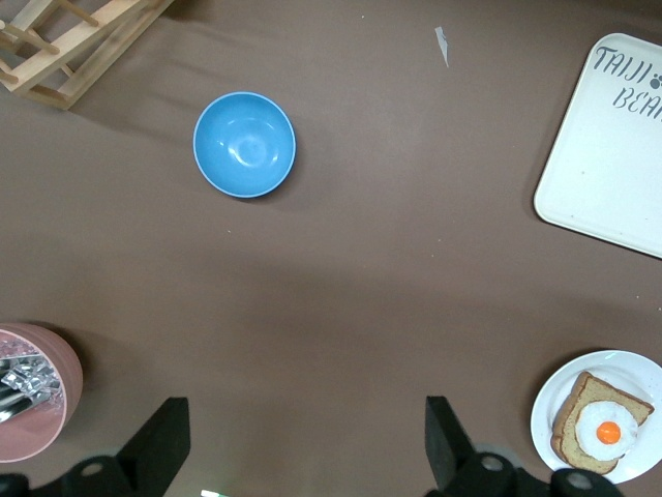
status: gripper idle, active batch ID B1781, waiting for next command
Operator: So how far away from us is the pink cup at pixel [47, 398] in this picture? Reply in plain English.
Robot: The image puts the pink cup at pixel [47, 398] at a depth of 0.598 meters.
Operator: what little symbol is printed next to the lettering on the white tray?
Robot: a paw print
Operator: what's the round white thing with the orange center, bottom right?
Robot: It's a fried egg, or a toy one, sitting on toast.
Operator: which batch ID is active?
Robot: B1781
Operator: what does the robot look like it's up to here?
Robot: It's not clear, the gripper is open and empty over a table of kitchen items, so maybe it's about to pick something up.
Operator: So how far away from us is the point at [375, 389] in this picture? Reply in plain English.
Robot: The z-distance from the camera to the point at [375, 389] is 0.625 meters.
